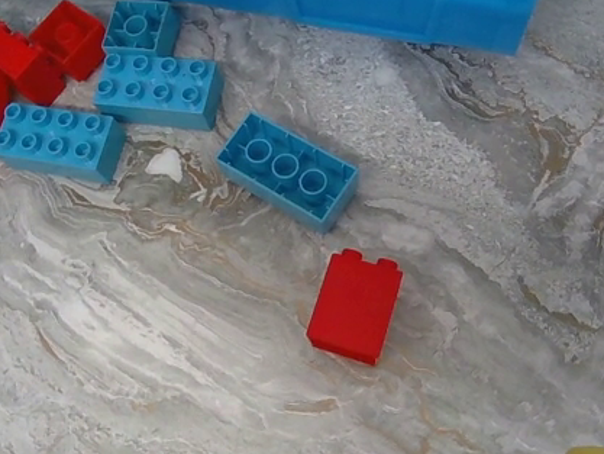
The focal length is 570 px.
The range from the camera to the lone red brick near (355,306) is two hundred thirty-nine millimetres.
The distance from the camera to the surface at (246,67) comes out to three hundred twenty-four millimetres.
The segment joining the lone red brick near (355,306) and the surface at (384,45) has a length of one hundred fifty-six millimetres.
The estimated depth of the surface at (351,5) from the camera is two hundred eighty millimetres.
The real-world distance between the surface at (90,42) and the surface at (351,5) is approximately one hundred forty-six millimetres.
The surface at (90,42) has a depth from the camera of three hundred sixteen millimetres.
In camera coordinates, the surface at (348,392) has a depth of two hundred fifty-seven millimetres.
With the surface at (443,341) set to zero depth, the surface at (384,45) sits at fifty-eight millimetres.
